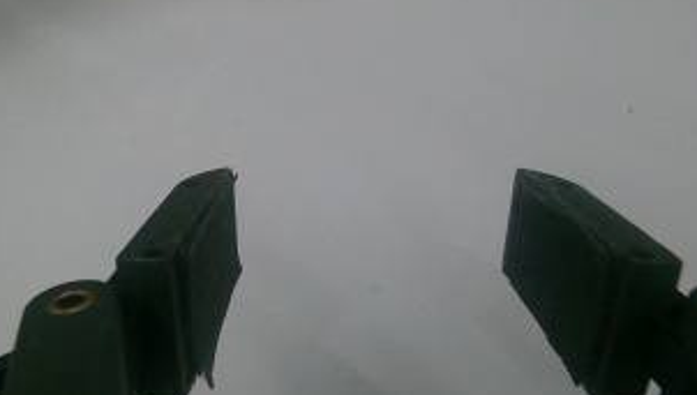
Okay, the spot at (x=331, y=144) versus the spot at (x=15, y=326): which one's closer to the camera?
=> The spot at (x=15, y=326).
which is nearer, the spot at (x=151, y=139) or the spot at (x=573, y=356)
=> The spot at (x=573, y=356).
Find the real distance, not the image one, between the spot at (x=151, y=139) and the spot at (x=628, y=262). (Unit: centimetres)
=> 19.4 cm.
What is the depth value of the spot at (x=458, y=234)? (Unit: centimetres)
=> 17.4 cm.
